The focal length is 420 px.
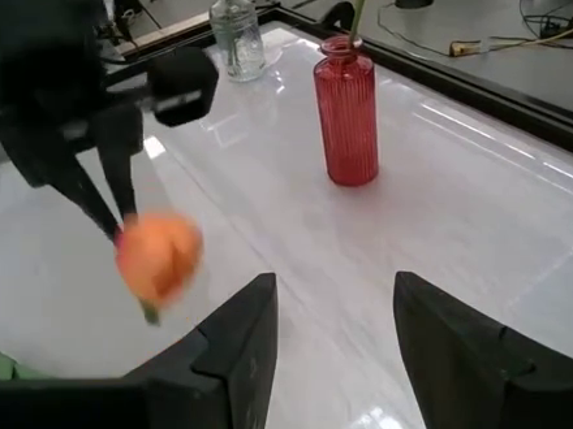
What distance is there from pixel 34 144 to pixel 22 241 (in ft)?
0.893

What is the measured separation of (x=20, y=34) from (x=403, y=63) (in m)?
0.476

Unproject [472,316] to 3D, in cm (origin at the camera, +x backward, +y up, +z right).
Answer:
(-7.7, -1.9, 3.5)

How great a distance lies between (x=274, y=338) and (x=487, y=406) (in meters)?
0.046

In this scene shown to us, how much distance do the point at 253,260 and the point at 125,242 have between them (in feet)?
0.551

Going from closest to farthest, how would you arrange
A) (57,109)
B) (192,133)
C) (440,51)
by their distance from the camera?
(57,109)
(192,133)
(440,51)

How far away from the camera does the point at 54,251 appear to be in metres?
0.432

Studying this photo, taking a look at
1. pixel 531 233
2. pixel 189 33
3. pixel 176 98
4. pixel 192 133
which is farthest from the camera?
pixel 189 33

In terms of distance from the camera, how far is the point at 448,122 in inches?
18.41

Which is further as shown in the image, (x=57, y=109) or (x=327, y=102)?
(x=327, y=102)

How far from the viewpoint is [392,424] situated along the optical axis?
0.830 feet

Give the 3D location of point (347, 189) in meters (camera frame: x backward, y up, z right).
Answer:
(-0.417, 0.025, 0.060)

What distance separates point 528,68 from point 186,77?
7.874ft

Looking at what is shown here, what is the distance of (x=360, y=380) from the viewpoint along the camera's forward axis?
276 millimetres

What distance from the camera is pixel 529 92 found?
1999mm

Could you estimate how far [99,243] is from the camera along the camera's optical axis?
16.83 inches

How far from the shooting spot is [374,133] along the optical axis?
39.1cm

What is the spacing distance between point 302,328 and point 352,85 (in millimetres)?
200

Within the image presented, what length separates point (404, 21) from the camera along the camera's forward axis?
9.382 feet

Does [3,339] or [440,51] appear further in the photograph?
[440,51]

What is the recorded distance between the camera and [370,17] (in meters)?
3.039

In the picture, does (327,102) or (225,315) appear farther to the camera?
(327,102)

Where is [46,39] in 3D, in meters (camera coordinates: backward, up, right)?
(-0.204, 0.084, -0.116)
